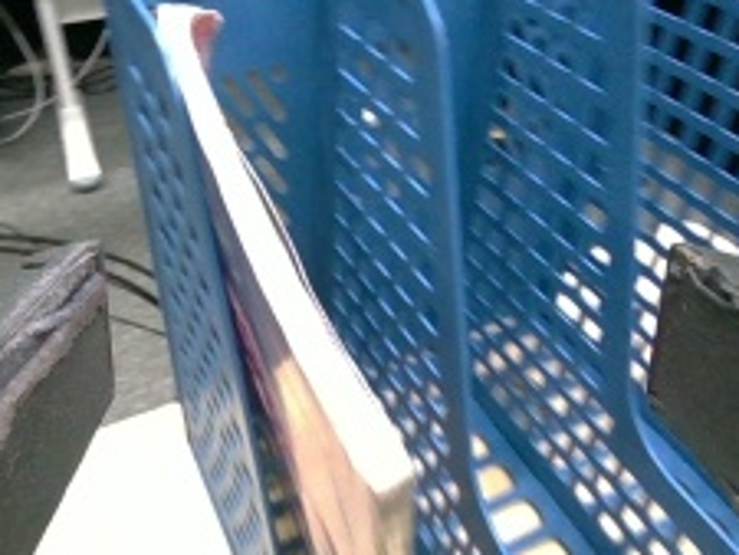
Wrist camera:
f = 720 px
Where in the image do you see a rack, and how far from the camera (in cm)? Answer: <582, 162>, 29.5 centimeters
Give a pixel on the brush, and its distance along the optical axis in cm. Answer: I don't see a brush.
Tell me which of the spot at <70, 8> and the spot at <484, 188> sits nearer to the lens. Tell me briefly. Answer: The spot at <484, 188>, it seems.
